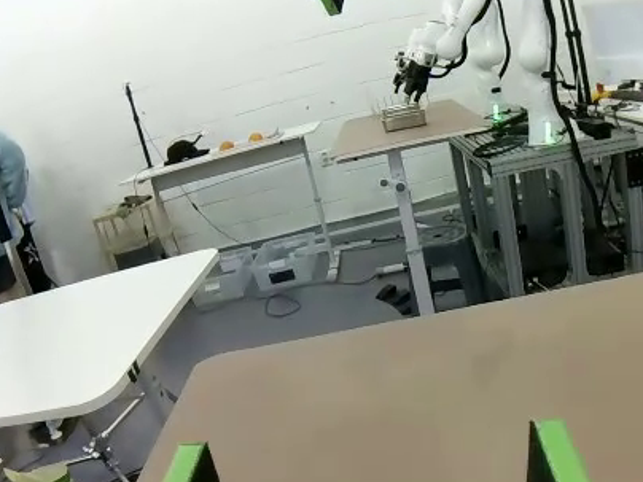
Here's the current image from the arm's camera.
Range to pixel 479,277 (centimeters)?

242 cm

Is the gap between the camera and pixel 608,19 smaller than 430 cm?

yes

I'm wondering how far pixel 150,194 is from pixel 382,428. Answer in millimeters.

3674 mm

